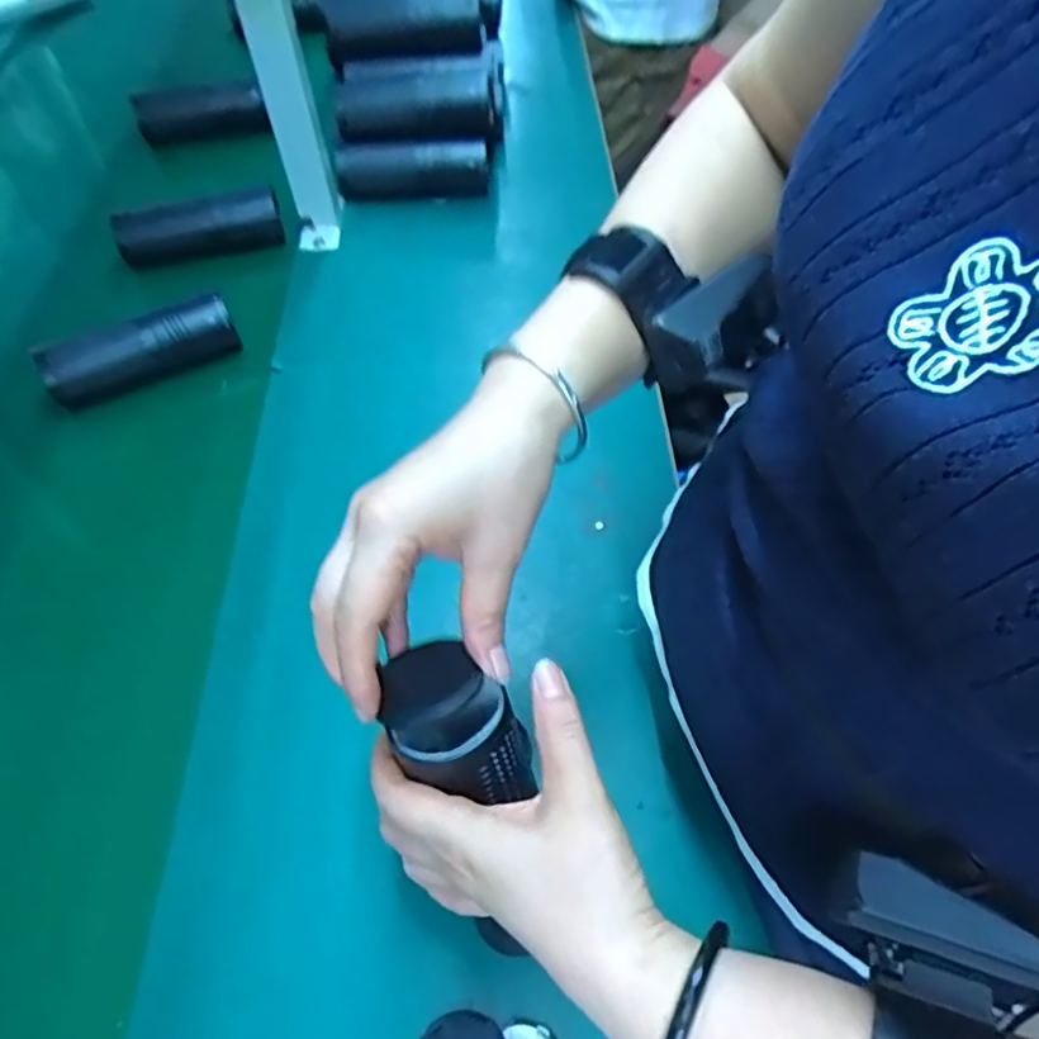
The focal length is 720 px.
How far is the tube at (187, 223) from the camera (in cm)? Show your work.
Edges: (116, 244), (280, 216)
True size ≈ 17.6 cm
Size in the image = √((280 - 116)² + (244 - 216)²) = 166 px
Depth = focal length × true size / size in the image = 720 × 17.6 / 166 = 76.3 cm
